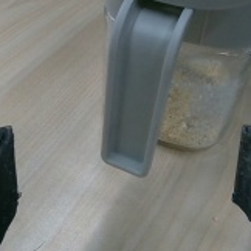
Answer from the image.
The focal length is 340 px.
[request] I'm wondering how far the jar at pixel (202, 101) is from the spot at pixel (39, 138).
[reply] 89 millimetres
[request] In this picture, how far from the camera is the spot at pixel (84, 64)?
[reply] 230 millimetres
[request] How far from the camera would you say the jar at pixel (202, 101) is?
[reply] 157 millimetres
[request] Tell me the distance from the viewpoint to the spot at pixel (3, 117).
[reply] 193 millimetres
